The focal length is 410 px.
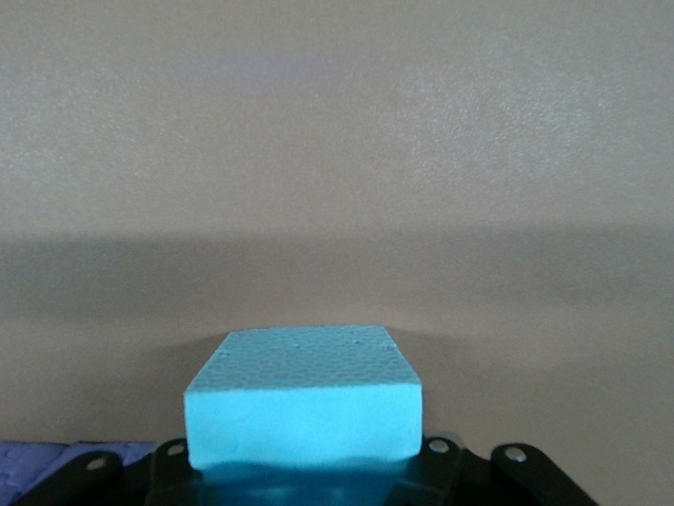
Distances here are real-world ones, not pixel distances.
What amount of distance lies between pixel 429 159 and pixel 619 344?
109 millimetres

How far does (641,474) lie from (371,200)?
0.165m

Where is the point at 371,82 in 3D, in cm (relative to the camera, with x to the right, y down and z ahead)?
(1.1, -6.2, 14.6)

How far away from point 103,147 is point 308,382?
11.3cm

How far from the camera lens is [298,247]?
153mm

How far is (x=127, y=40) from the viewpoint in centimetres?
14.0

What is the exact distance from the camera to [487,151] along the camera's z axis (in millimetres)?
151

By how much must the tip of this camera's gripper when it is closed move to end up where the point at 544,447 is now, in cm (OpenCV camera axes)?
(9.7, 2.1, 0.5)

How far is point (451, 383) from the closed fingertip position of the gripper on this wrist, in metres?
0.056

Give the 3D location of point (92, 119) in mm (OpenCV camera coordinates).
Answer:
(-88, -48, 143)

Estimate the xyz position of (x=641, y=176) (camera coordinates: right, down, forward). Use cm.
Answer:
(11.6, -3.0, 15.5)

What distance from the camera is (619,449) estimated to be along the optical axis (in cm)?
17.1

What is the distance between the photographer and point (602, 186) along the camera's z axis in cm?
15.5

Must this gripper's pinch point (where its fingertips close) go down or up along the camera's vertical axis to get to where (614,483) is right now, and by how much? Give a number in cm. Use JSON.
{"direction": "down", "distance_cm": 3.8}

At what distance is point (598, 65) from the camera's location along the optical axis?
0.148m

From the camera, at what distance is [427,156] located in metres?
0.150

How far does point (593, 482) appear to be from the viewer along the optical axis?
0.172 m

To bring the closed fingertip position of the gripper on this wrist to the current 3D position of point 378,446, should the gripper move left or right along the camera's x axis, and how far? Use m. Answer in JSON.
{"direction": "right", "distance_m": 0.020}

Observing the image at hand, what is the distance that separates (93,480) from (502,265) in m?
0.146

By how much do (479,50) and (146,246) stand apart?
0.141 m

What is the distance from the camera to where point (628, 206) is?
156mm

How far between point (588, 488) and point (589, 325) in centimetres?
7.3
